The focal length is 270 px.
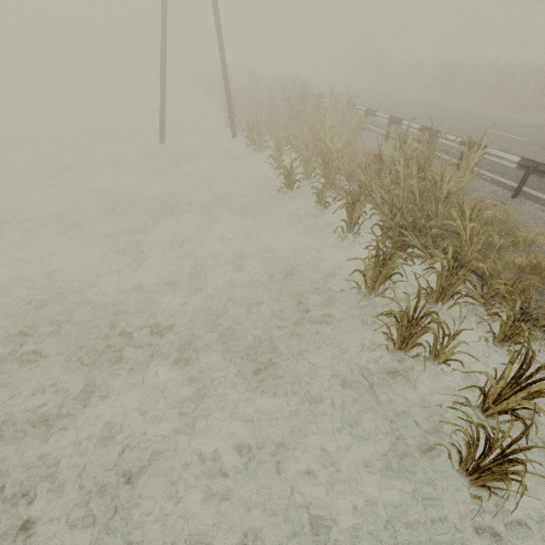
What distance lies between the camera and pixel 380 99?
725 inches

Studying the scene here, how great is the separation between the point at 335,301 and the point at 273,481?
346 centimetres

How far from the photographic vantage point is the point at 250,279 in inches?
262

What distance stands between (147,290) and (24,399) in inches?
112

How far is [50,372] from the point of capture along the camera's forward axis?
495 cm

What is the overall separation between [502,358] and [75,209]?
506 inches

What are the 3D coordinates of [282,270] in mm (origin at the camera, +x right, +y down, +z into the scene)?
(247, -54, 6859)

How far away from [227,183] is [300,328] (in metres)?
7.91

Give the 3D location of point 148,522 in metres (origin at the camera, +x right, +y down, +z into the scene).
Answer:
(-1.51, 3.05, 3.33)

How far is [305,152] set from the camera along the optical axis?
1050cm

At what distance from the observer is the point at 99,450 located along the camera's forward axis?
3.96 metres

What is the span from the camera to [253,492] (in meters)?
3.50

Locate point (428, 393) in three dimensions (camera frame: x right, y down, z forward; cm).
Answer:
(250, 194, 436)

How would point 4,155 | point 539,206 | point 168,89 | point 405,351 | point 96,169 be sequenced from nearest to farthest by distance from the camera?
point 405,351, point 539,206, point 96,169, point 4,155, point 168,89

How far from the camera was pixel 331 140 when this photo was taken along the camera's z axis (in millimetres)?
9273

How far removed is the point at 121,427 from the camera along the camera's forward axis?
4172 mm

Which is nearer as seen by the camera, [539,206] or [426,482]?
[426,482]

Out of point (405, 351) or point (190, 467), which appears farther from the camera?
point (405, 351)

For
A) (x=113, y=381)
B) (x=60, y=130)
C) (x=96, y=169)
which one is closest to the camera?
(x=113, y=381)

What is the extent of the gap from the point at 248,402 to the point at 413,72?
96.4 ft

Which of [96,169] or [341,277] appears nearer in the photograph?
[341,277]

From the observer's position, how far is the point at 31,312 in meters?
6.12
